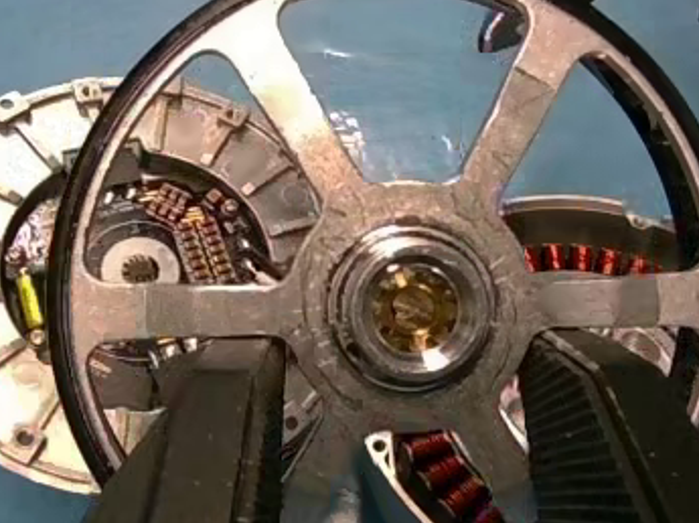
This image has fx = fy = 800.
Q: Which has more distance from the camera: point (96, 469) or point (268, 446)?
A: Point (96, 469).
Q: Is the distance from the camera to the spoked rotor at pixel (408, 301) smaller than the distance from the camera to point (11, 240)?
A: Yes.
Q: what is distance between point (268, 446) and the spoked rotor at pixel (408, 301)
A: 2.9cm.
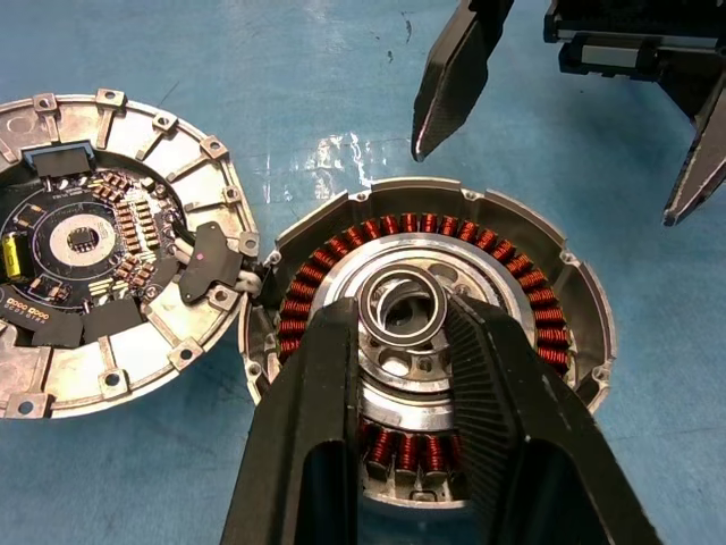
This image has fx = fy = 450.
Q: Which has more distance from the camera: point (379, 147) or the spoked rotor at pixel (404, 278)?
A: Point (379, 147).
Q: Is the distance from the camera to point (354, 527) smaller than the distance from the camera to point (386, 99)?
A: Yes.
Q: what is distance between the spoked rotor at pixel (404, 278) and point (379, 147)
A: 9.8cm.
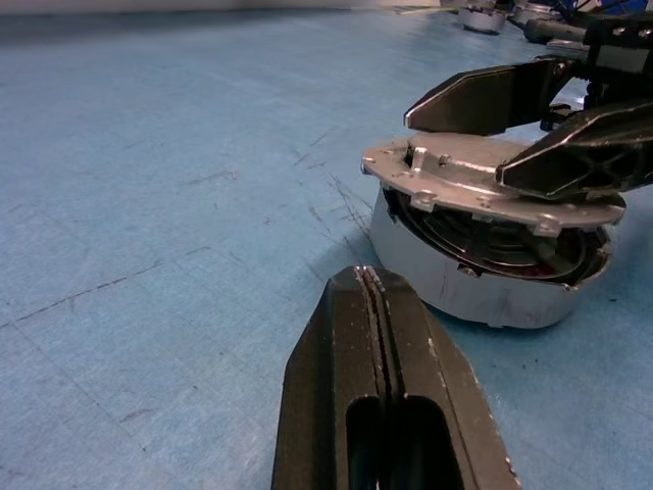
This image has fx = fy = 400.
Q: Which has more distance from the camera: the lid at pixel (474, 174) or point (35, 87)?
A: Point (35, 87).
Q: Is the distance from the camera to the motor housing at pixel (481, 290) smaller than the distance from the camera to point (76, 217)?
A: Yes.
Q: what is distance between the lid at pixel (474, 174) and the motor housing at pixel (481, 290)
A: 4.0cm.
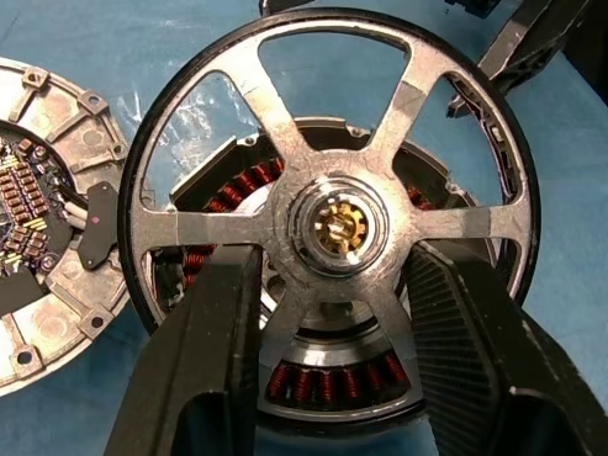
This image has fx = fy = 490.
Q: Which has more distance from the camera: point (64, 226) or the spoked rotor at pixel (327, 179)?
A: Point (64, 226).
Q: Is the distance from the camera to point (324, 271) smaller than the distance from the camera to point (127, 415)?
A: No.
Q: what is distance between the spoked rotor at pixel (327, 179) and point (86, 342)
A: 7.5cm.
